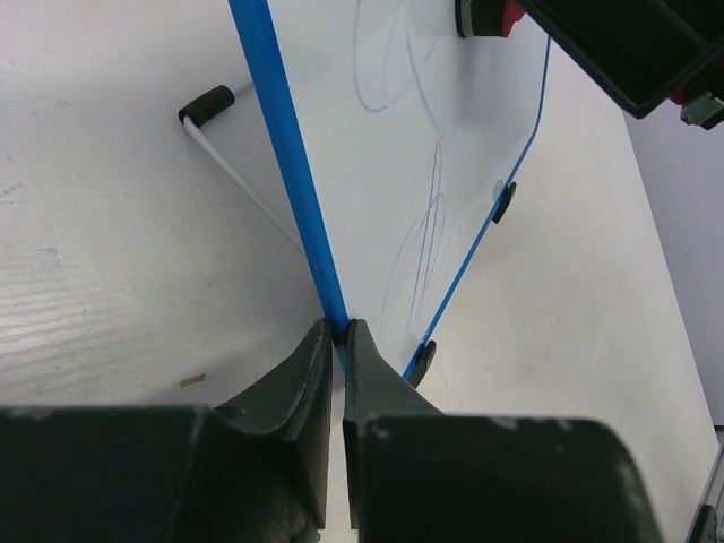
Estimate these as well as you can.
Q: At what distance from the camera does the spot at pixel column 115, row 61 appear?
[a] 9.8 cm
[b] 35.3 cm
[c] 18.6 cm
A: [c] 18.6 cm
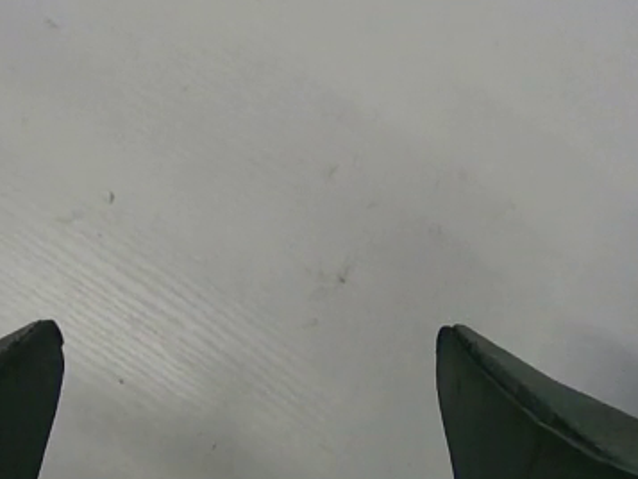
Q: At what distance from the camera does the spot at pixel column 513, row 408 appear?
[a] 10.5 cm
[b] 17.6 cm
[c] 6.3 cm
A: [a] 10.5 cm
